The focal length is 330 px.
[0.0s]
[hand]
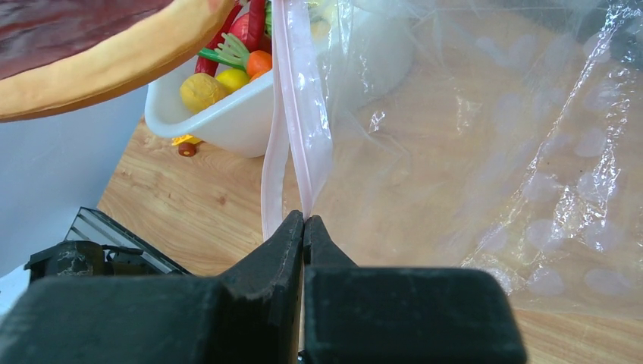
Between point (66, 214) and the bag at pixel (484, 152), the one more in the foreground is the bag at pixel (484, 152).
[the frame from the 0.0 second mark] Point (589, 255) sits 27 cm from the camera.
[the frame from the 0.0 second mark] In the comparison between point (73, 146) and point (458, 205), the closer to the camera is point (458, 205).
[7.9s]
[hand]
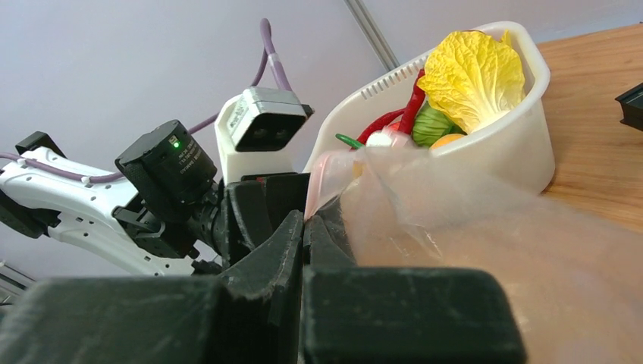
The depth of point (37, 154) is 38 cm.
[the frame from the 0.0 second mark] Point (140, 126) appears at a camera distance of 69 cm.
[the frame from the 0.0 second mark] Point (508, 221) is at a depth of 30 cm.
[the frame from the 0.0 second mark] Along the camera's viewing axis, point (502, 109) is 34 cm out.
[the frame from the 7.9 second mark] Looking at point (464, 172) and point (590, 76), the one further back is point (590, 76).
